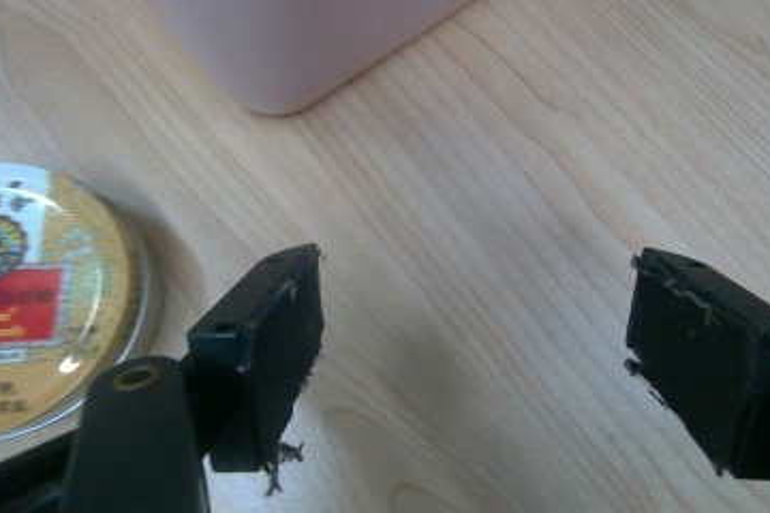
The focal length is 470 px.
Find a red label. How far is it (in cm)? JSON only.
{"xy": [18, 298], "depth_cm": 11.4}
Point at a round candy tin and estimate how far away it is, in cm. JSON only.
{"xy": [65, 308], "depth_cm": 11.5}
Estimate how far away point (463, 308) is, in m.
0.151
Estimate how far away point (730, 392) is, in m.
0.071
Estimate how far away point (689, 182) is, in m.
0.173
